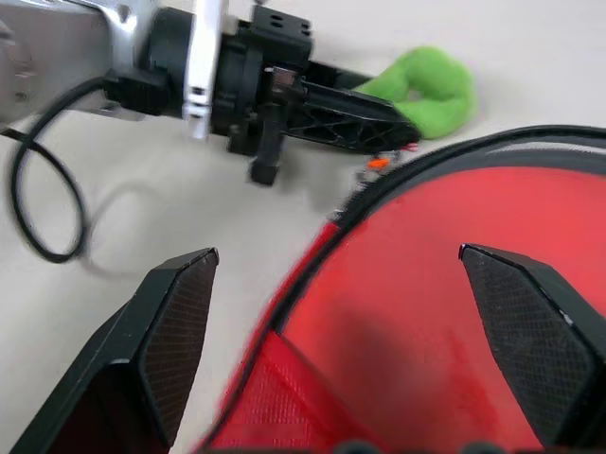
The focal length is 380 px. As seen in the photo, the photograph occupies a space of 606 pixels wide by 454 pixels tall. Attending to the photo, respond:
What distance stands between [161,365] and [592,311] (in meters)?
0.078

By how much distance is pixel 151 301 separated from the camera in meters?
0.069

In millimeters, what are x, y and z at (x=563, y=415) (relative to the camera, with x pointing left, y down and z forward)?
(-46, 32, 63)

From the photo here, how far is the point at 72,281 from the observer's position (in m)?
0.207

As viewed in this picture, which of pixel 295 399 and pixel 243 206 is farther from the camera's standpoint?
pixel 243 206

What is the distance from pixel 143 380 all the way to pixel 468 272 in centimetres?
8.3

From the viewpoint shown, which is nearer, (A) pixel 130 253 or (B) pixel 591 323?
(B) pixel 591 323

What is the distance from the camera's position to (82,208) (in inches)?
8.88

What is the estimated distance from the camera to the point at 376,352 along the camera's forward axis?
143 mm

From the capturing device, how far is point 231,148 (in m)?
0.204

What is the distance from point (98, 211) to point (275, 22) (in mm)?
150

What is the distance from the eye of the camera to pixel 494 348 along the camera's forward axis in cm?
8.6

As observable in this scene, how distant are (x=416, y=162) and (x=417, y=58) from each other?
67 millimetres

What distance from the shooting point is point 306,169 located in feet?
0.731

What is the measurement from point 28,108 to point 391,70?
0.184m

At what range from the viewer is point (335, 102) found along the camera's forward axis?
0.619 ft

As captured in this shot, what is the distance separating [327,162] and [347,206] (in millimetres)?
51

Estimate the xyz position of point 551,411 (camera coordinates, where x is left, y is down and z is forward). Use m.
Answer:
(-0.046, 0.033, 0.066)

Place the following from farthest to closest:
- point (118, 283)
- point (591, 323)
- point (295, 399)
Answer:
1. point (118, 283)
2. point (295, 399)
3. point (591, 323)

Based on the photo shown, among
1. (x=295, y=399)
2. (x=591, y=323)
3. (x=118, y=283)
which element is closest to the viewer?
(x=591, y=323)

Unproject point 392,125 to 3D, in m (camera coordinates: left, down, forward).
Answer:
(-0.050, -0.053, 0.196)

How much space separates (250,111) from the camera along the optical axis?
18.0 cm

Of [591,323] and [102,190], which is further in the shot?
[102,190]
